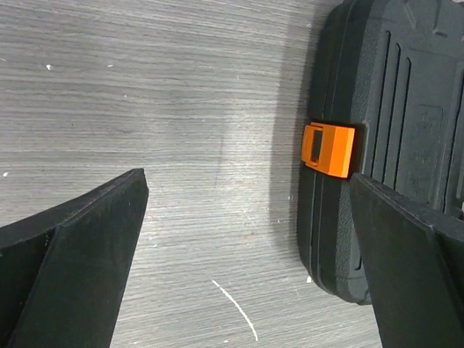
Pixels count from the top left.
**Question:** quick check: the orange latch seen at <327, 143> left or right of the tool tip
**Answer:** The answer is right.

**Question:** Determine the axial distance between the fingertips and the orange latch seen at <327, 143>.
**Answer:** It's 79 millimetres.

